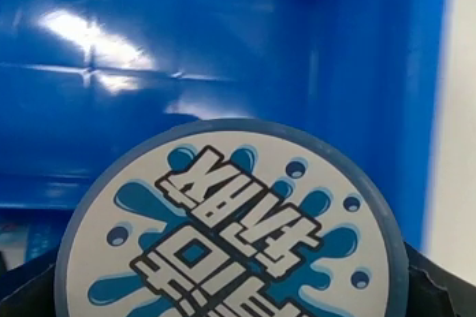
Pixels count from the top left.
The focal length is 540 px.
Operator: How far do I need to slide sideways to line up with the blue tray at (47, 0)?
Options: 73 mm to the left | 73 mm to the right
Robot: 73 mm to the left
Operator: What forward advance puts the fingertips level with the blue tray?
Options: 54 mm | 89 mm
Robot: 89 mm
